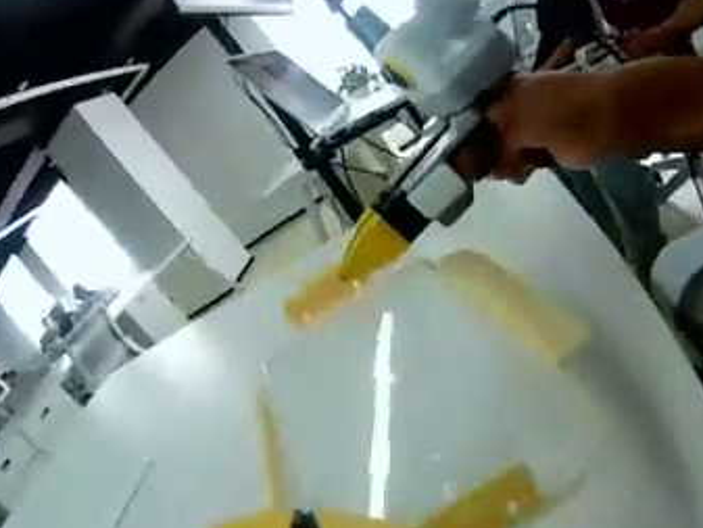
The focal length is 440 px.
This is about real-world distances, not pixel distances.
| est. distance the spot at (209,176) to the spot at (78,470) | 19 ft. |
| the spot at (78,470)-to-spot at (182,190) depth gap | 14 ft. |
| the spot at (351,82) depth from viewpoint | 11 ft. |
